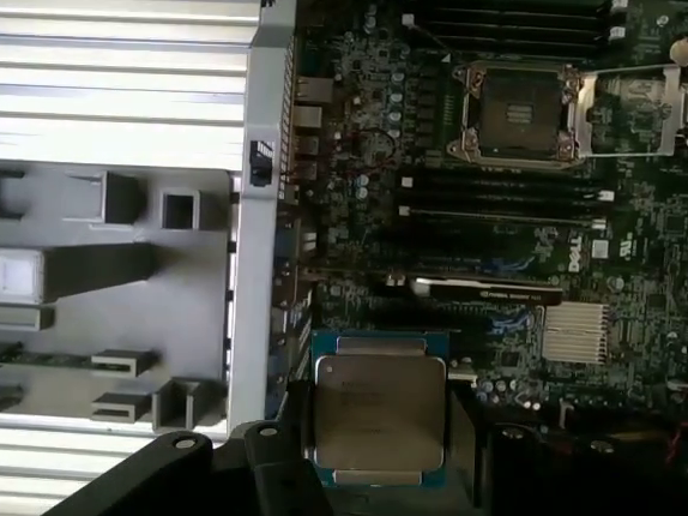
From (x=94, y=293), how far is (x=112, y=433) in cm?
12.1

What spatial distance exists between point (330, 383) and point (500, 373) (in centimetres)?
24.2

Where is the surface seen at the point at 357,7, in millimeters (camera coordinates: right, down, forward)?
(10, -186, 349)

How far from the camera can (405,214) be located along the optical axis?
1.103 ft

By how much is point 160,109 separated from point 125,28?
0.072 meters

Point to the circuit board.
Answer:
(366, 175)

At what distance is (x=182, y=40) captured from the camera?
1.228 ft

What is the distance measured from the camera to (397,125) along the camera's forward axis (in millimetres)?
350

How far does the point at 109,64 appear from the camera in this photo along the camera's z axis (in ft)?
1.240

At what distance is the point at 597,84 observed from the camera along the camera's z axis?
0.346 m

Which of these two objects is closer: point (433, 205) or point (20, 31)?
point (433, 205)

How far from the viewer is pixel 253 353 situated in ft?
0.689

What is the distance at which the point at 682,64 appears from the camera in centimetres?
33.8

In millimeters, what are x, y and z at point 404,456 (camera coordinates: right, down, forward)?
(20, 65, 156)

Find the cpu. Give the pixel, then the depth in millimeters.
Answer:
[378, 413], 156 millimeters

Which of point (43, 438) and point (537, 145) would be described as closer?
point (537, 145)

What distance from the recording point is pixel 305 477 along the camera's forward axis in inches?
3.55

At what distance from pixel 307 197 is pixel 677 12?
304mm

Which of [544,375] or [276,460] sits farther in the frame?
[544,375]
